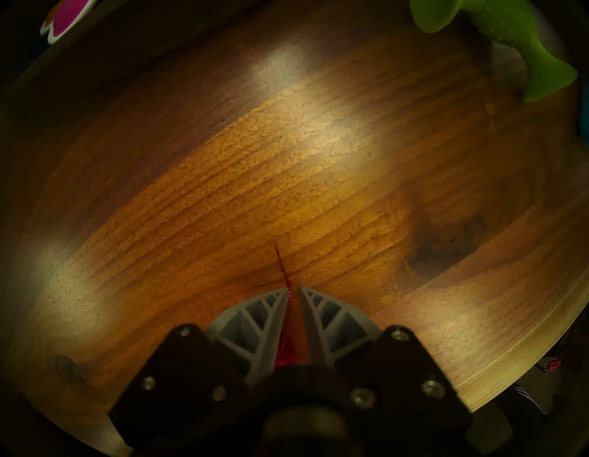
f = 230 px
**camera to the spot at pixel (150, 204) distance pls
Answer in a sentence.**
The spot at pixel (150, 204) sits 11.7 centimeters from the camera.

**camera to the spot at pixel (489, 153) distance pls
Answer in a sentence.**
The spot at pixel (489, 153) sits 10.6 centimeters from the camera.

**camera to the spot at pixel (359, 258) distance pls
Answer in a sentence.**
The spot at pixel (359, 258) sits 11.6 centimeters from the camera.

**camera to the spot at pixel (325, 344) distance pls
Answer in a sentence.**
The spot at pixel (325, 344) sits 7.5 centimeters from the camera.

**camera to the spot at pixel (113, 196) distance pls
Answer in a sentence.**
The spot at pixel (113, 196) sits 11.7 centimeters from the camera.

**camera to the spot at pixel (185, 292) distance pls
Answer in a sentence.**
The spot at pixel (185, 292) sits 12.3 centimeters from the camera.

